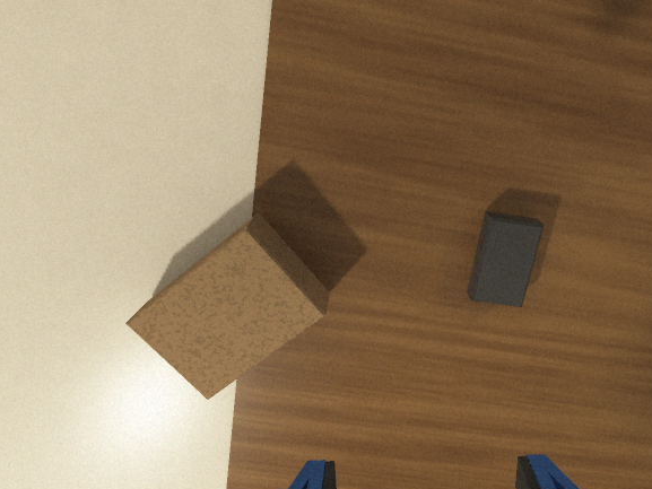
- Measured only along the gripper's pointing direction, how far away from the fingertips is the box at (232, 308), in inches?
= 3.3
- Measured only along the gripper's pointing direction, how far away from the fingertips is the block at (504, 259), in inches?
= 3.8
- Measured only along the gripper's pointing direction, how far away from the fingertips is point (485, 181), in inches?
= 4.3
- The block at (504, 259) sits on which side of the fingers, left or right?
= right
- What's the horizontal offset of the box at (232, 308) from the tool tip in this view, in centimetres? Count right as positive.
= -6.9
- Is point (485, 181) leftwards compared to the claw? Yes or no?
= No
